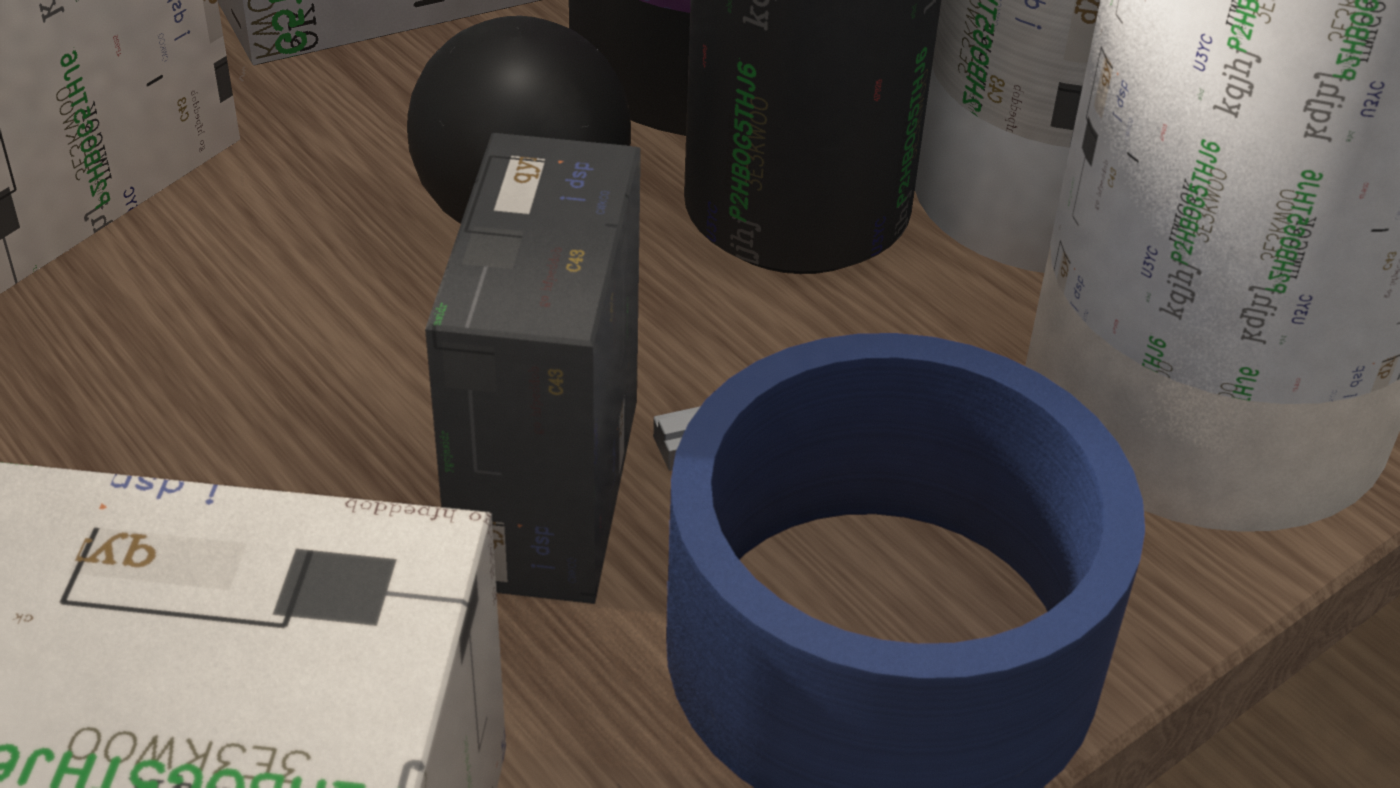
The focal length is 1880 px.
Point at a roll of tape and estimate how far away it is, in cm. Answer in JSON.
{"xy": [920, 463], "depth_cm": 41.1}
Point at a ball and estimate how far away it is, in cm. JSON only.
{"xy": [508, 97], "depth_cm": 45.0}
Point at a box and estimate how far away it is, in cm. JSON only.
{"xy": [540, 357], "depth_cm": 35.4}
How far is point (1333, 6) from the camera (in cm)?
33.3
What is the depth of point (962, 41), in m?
0.463
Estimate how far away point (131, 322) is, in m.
0.463
